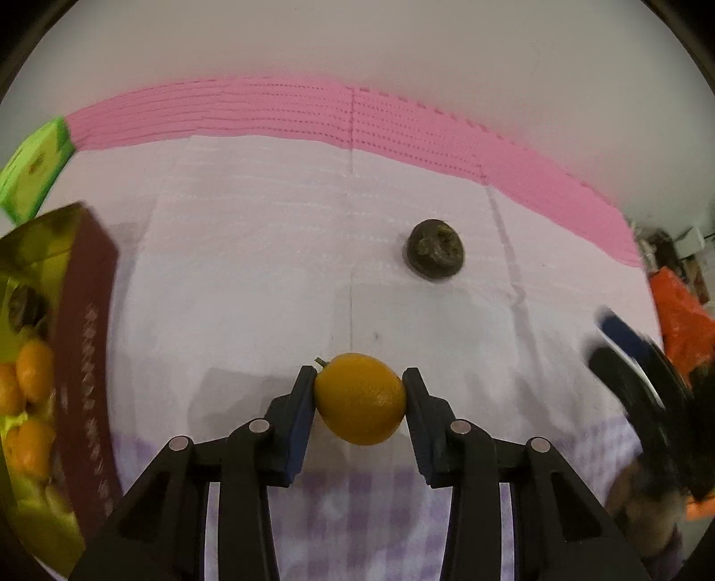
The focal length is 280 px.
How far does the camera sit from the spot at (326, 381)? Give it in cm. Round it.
11
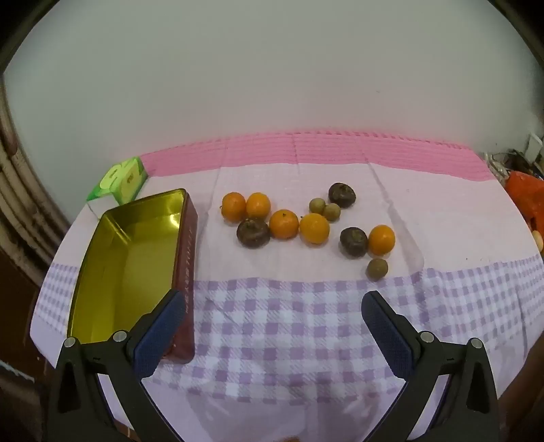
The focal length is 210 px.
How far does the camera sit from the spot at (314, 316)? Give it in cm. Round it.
21
